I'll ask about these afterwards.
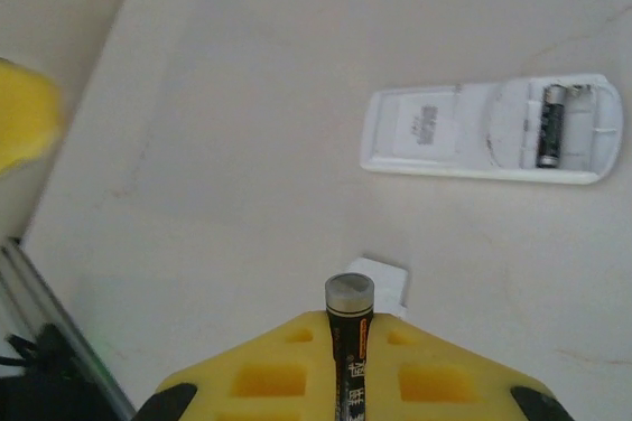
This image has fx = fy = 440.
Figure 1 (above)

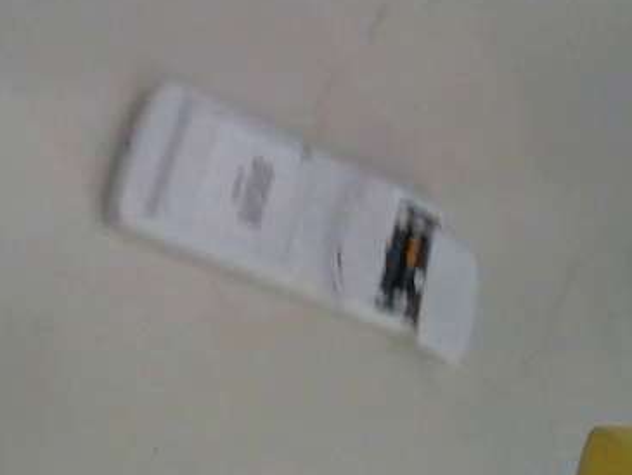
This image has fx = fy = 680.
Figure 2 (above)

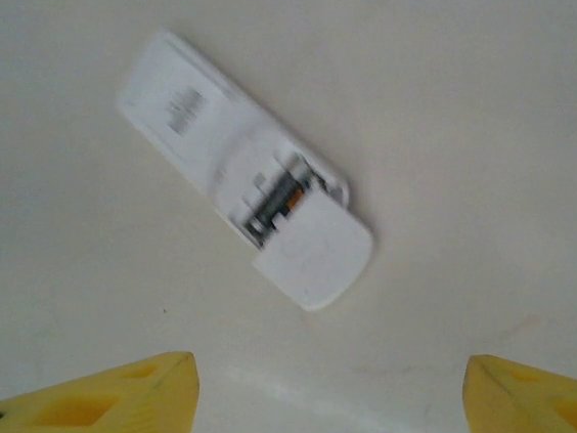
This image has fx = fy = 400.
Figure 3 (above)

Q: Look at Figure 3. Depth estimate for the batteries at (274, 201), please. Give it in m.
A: 0.194m
